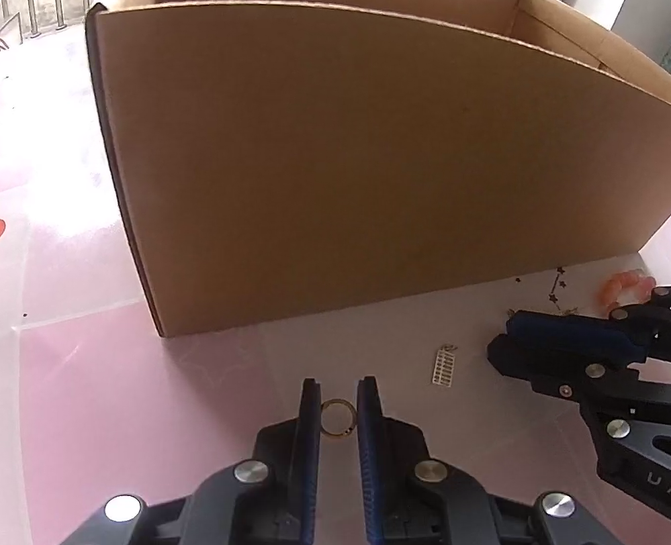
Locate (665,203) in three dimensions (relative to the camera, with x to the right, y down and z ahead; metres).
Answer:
(0.203, -0.045, 0.193)

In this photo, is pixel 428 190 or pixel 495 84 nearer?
pixel 495 84

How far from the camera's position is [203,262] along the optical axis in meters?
0.121

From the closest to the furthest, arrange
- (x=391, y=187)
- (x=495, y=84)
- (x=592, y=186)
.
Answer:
1. (x=495, y=84)
2. (x=391, y=187)
3. (x=592, y=186)

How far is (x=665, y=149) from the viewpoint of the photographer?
0.142m

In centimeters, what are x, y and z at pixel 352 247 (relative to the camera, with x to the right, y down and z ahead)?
(0.6, -0.8, 13.9)

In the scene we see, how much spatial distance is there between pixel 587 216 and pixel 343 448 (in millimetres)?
154

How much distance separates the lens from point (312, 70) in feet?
0.264

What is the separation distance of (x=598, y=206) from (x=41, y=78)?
41.6 centimetres

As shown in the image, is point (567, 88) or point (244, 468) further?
point (567, 88)

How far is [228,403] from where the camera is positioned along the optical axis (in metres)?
0.140

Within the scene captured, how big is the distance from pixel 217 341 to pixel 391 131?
101mm

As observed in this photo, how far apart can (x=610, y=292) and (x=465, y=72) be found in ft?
0.599

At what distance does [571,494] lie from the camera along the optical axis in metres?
0.134

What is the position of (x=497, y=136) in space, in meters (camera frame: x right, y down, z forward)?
(0.048, -0.041, 0.112)

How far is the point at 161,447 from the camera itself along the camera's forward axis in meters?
0.124

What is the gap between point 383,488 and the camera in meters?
0.073

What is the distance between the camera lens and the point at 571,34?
9.59 inches

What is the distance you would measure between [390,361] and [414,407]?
2.1 centimetres

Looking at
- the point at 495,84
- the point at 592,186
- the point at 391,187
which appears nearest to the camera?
the point at 495,84

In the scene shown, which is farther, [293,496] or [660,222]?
[660,222]

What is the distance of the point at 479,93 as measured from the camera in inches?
3.82

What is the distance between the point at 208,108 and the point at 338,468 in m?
0.118
